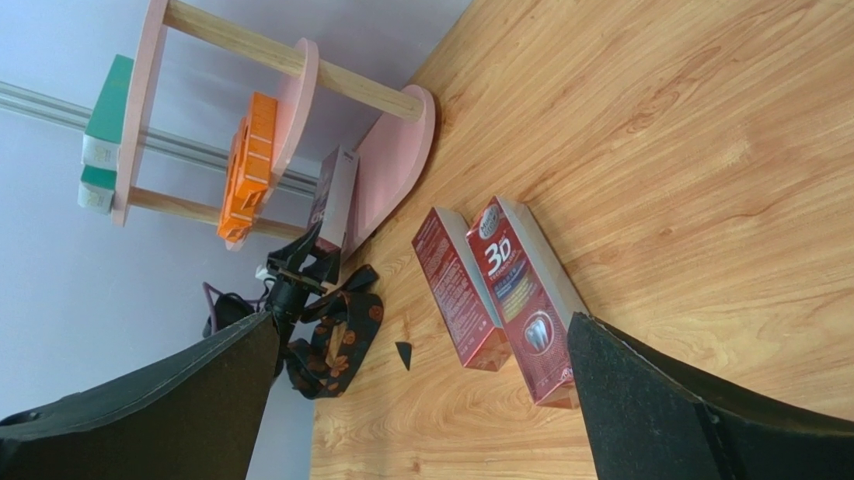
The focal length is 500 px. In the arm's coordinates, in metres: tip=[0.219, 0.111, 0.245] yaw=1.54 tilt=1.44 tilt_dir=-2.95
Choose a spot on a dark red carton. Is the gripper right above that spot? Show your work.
Dark red carton: at (530, 287)
Spot straight below the gripper: (803, 400)
Gap right in the picture: about -0.154 m
Gap up in the picture: about 0.111 m
Picture right, in the arm's axes = (cos(yaw), sin(yaw)) = (cos(1.54), sin(1.54)) = (0.031, 1.000)
Picture up, in the arm's axes = (-sin(yaw), cos(yaw)) = (-1.000, 0.031)
Move = gap right * picture right + gap up * picture up = -0.154 * (0.031, 1.000) + 0.111 * (-1.000, 0.031) = (-0.116, -0.151) m
Target = tip + move = (0.219, 0.111) + (-0.116, -0.151) = (0.103, -0.040) m
Distance to move = sqrt((-0.116)^2 + (-0.151)^2) = 0.190 m
Lined up (within 0.02 m)? 0.190 >= 0.02, so no
